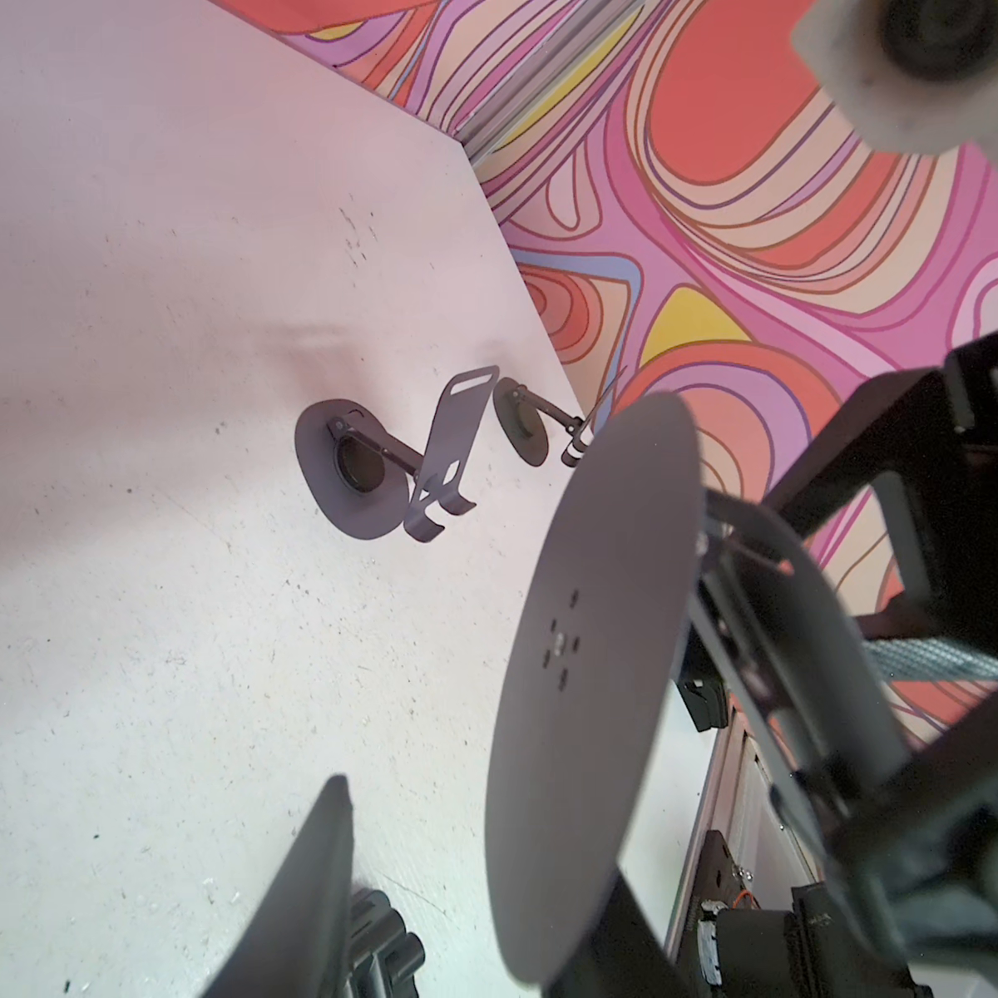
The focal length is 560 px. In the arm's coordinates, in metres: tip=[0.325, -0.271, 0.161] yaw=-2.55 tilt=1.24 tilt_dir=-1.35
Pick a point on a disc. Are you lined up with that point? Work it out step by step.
Disc: pixel (540, 833)
Spot straight below the gripper: (93, 854)
Offset right in the picture: about -0.002 m
Offset up in the picture: about -0.005 m (measured in the arm's xy plane; from this camera angle, the point appears above the landing spot)
Picture right, in the arm's axes = (cos(yaw), sin(yaw)) = (cos(-2.55), sin(-2.55)) = (-0.830, -0.558)
Picture up, in the arm's axes = (-sin(yaw), cos(yaw)) = (0.558, -0.830)
Move = offset right * picture right + offset up * picture up = -0.002 * (-0.830, -0.558) + (-0.005) * (0.558, -0.830) = (-0.001, 0.005) m
New position = tip + move = (0.325, -0.271) + (-0.001, 0.005) = (0.324, -0.266) m
Length of the move = sqrt((-0.001)^2 + 0.005^2) = 0.005 m
Lined up (within 0.02 m)? 0.005 < 0.02, so yes
